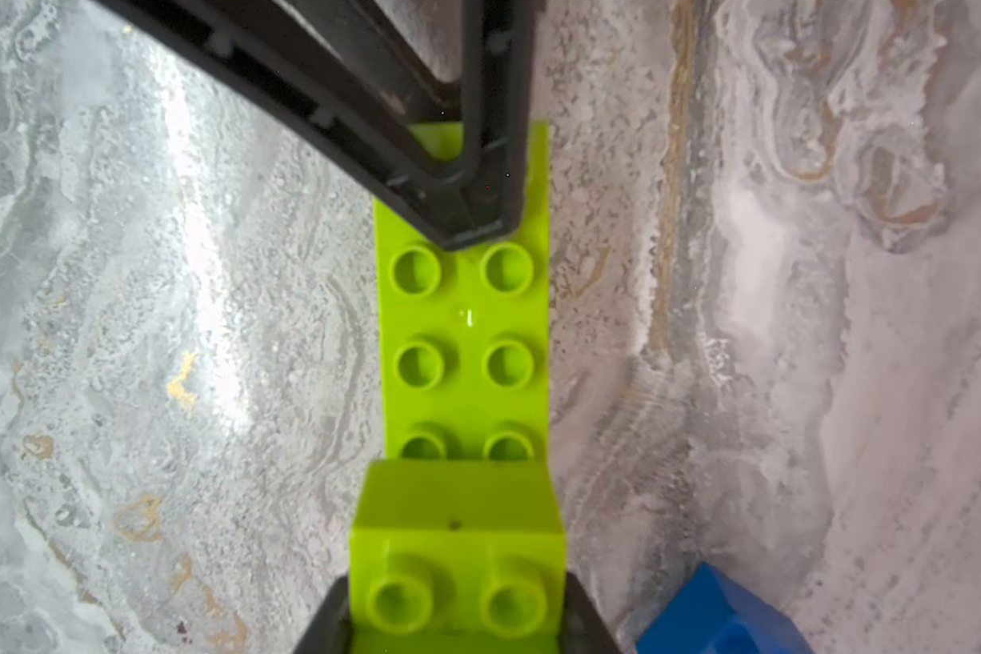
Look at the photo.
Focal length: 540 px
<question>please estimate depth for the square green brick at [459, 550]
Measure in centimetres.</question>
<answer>Approximately 7.8 centimetres.</answer>
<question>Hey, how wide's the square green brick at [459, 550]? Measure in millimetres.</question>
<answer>The square green brick at [459, 550]: about 31 millimetres.</answer>
